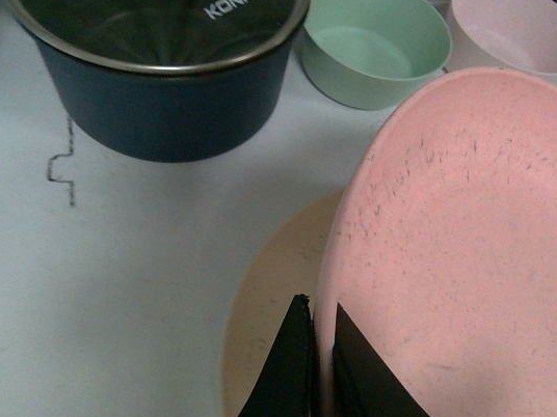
Prompt: What distance is the green bowl at 377,40 from the camera at? Reply in plain English.
Response: Around 36.2 cm.

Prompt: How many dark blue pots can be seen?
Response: One

Prompt: How far does the camera sit from the point at 451,229? Reply in plain English.
Response: 15.3 cm from the camera.

Prompt: What's the distance to the point at 74,251 from the camera position? Reply in plain English.
Response: Somewhere near 23.3 cm.

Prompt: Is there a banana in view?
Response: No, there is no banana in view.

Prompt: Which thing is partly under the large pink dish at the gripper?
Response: The beige plate

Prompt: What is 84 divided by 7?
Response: 84 divided by 7 is 12.

Prompt: What depth does the camera see the beige plate at 272,300 at? Reply in plain English.
Response: The beige plate at 272,300 sits about 20.8 cm away.

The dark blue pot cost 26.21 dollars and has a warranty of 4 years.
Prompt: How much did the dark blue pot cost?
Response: 26.21 dollars

